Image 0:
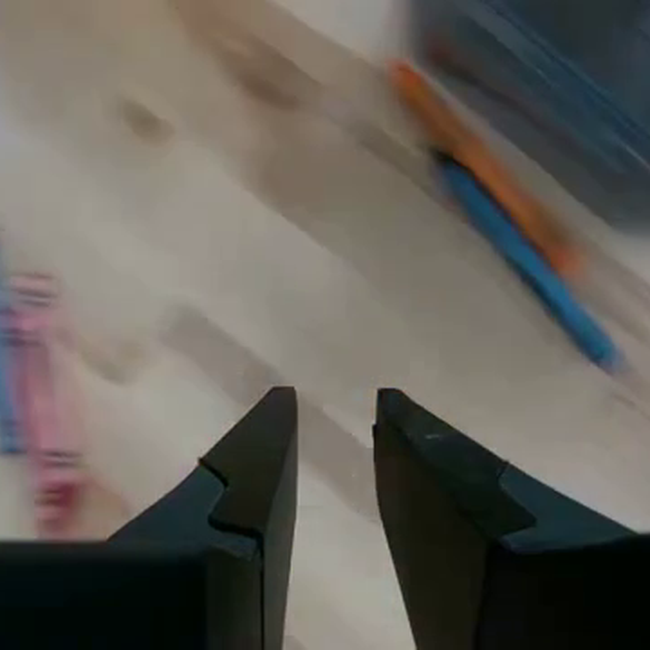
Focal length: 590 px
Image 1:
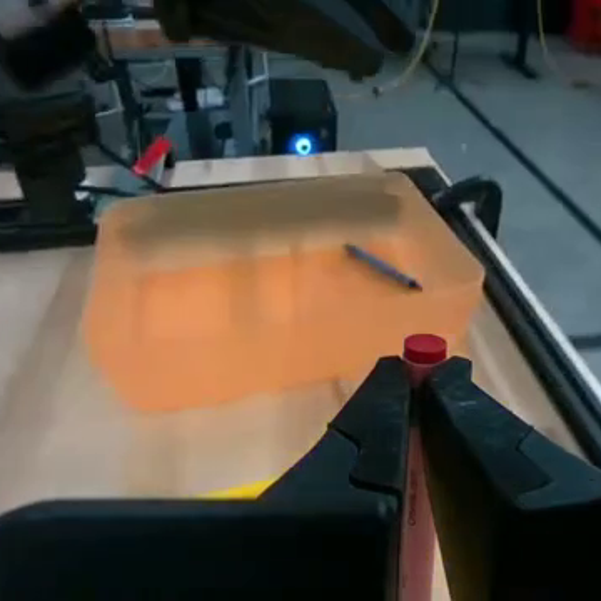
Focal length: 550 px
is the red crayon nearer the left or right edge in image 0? Left
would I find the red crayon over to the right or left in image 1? Right
